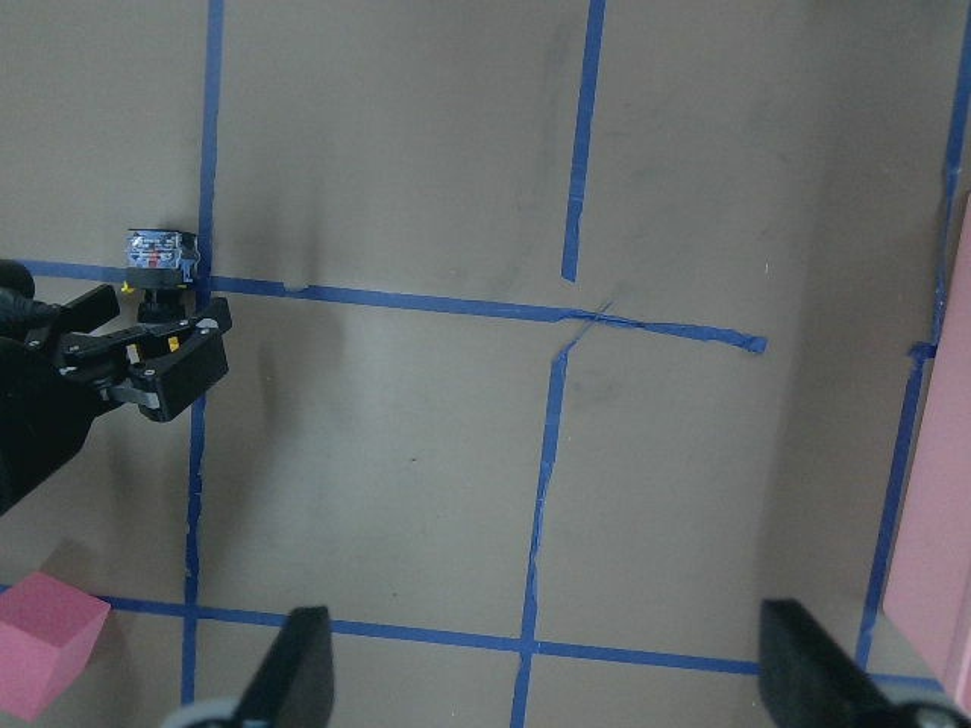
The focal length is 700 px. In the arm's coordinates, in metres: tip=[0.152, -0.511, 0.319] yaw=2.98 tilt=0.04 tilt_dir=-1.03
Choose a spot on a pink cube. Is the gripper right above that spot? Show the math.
Pink cube: at (52, 622)
Spot straight below the gripper: (521, 415)
Gap right in the image ~ -0.316 m
Gap up in the image ~ -0.132 m
Image right, in the arm's axes = (cos(yaw), sin(yaw)) = (cos(2.98), sin(2.98)) = (-0.987, 0.161)
Image up, in the arm's axes = (-sin(yaw), cos(yaw)) = (-0.161, -0.987)
Move = gap right * image right + gap up * image up = -0.316 * (-0.987, 0.161) + (-0.132) * (-0.161, -0.987) = (0.333, 0.079) m
Target = tip + move = (0.152, -0.511) + (0.333, 0.079) = (0.485, -0.432) m
Distance to move = sqrt(0.333**2 + 0.079**2) = 0.342 m
Lined up (within 0.02 m)? 0.342 >= 0.02, so no
